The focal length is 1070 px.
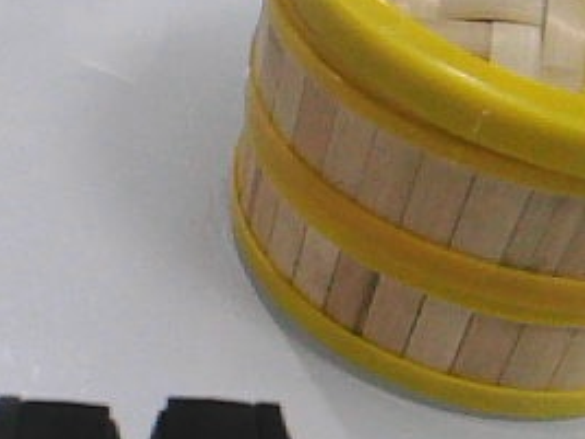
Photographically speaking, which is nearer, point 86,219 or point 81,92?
point 86,219

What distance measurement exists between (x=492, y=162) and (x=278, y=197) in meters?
0.10

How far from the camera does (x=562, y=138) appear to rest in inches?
13.30

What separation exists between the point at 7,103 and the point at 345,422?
235 millimetres

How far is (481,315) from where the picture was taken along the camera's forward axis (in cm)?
39.4

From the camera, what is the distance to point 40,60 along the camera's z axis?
1.801ft

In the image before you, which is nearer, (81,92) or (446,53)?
(446,53)

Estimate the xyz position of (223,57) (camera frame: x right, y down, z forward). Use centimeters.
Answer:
(-3.7, -8.7, 57.6)

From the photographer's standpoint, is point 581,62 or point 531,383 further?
point 531,383

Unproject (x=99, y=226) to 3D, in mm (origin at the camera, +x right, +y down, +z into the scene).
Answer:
(-85, 3, 467)

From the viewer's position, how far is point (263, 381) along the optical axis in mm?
421

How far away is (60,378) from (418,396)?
0.458ft

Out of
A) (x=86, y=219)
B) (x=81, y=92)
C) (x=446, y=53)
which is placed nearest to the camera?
(x=446, y=53)

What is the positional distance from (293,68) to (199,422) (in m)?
0.29

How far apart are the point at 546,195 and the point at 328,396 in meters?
0.12

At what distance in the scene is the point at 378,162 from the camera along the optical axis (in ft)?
1.23

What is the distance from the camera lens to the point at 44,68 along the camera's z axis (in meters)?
0.55

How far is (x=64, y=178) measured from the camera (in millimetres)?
487

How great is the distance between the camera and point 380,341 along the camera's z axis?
42.2 cm

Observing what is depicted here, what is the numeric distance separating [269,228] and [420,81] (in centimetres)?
11.6

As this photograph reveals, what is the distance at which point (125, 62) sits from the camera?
559 mm

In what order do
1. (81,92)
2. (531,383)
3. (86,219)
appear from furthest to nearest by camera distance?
1. (81,92)
2. (86,219)
3. (531,383)

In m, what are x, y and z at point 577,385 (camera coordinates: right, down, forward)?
(0.105, 0.063, 0.423)
